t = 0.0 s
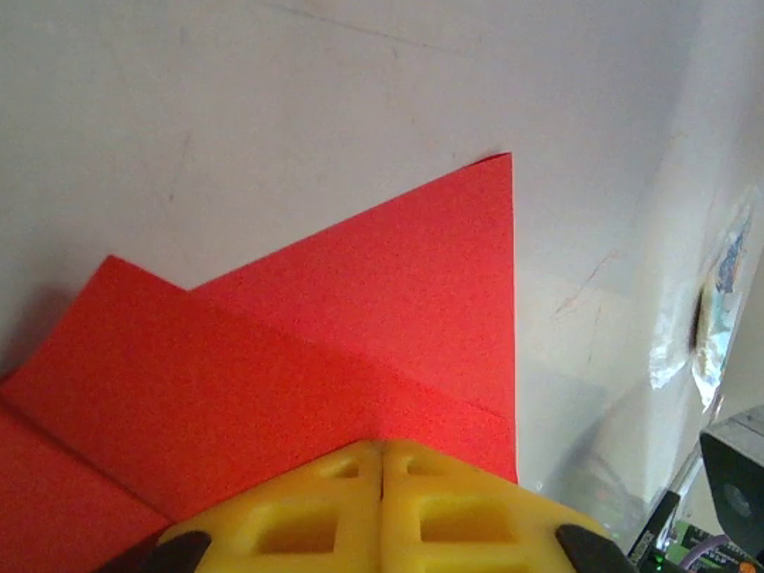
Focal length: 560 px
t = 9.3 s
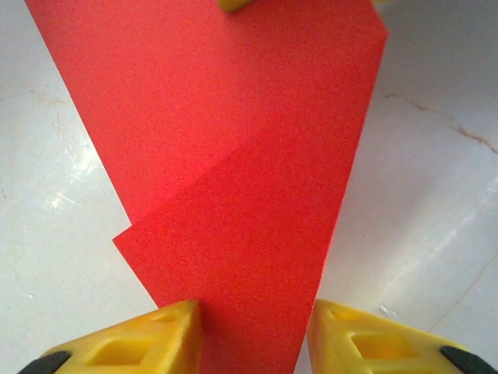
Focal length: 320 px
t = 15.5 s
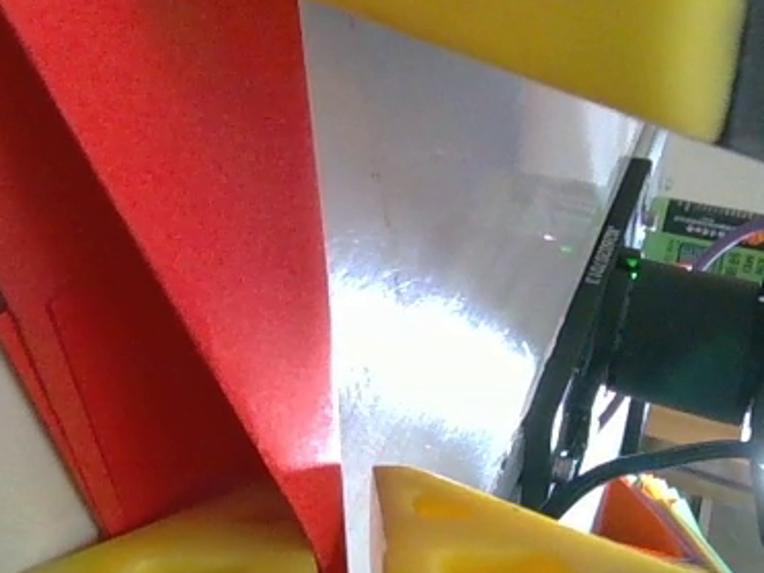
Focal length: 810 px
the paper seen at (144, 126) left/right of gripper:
left
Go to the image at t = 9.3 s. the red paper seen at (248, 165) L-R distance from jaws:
left by 0.2 cm
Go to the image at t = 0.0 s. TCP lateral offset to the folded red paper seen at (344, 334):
left by 0.6 cm
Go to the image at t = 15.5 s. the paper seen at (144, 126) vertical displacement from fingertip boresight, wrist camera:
up by 5.1 cm
